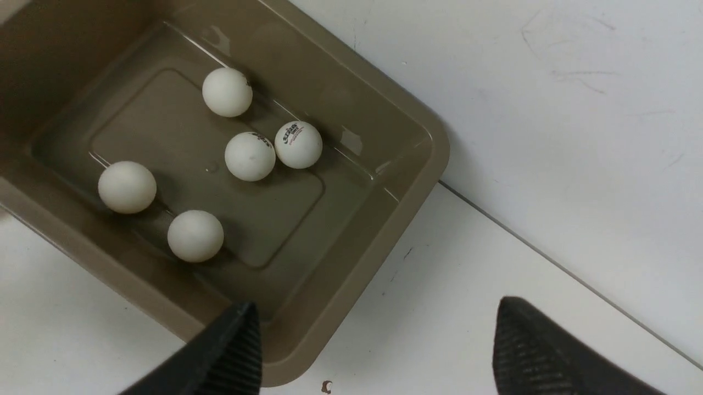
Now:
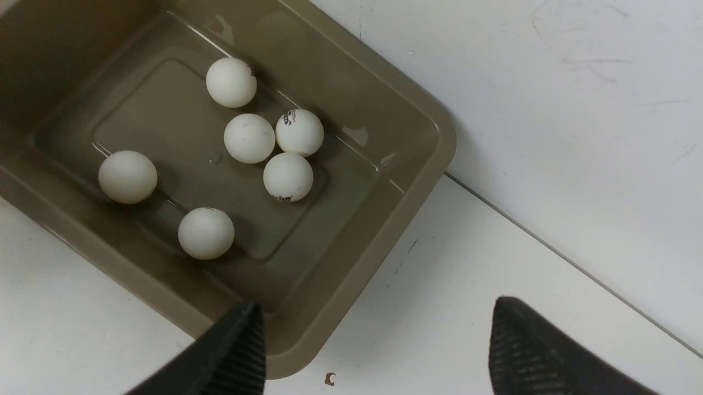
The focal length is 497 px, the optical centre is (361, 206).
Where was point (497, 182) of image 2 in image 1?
[491, 190]
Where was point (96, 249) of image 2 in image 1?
[95, 258]
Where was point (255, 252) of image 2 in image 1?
[251, 260]
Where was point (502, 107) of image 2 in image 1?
[494, 117]
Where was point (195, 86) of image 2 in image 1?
[192, 96]
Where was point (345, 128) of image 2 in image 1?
[342, 139]
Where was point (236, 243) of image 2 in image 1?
[233, 252]
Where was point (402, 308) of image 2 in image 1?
[397, 315]
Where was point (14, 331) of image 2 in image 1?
[11, 340]
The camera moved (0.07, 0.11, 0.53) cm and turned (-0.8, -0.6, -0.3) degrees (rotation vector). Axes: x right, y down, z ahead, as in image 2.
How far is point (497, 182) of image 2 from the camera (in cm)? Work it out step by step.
In image 1: (491, 190)
Lens distortion: small
Corrected for the turn = (491, 190) rotated by (0.8, 0.6, 0.3) degrees = (497, 184)
Parallax in y = 184 - 182 = 2 px, too small to triangulate
Depth ~ 43.0 cm
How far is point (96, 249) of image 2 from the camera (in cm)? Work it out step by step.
In image 1: (95, 258)
Lens distortion: small
Corrected for the turn = (95, 258) rotated by (0.8, 0.6, 0.3) degrees = (102, 249)
Parallax in x = 102 - 96 = 6 px, too small to triangulate
Depth ~ 30.1 cm
